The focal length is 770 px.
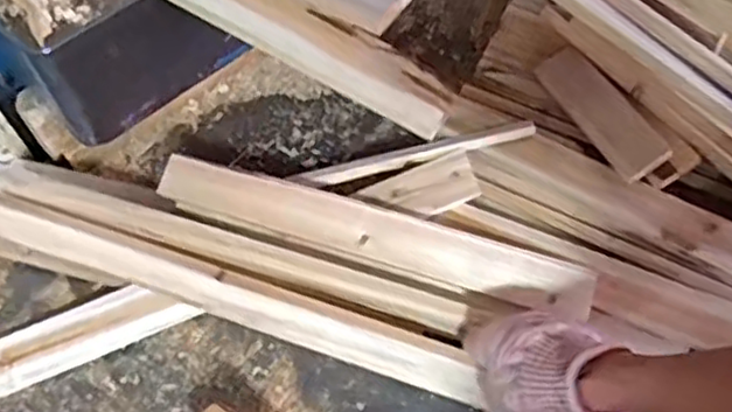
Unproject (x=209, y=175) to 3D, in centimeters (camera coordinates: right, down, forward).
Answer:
(-14.6, -2.8, 72.3)

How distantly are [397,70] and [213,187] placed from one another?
240 millimetres

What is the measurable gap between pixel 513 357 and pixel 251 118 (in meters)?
0.446

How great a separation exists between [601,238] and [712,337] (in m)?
0.129

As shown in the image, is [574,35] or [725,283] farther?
[574,35]

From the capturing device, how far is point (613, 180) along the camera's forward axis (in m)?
0.720

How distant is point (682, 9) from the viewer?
805 millimetres

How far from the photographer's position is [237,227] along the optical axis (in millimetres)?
712

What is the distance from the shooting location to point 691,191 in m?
0.712

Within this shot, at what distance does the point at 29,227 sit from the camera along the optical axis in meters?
0.720

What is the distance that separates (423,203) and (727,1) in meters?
0.438

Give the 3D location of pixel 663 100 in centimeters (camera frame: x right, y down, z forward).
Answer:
(28.6, -10.1, 72.2)

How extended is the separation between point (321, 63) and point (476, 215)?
0.245 metres

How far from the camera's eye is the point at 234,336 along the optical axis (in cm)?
73.2

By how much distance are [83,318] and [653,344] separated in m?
0.525

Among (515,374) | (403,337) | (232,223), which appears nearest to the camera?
(515,374)

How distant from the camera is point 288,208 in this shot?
0.708 m

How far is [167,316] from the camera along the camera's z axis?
0.746 metres

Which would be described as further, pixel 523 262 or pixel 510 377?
pixel 523 262

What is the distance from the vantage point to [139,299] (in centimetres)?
74.8

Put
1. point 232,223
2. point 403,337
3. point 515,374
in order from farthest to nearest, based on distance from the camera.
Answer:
point 232,223, point 403,337, point 515,374

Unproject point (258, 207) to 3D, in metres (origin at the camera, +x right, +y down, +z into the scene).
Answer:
(-0.099, 0.001, 0.711)
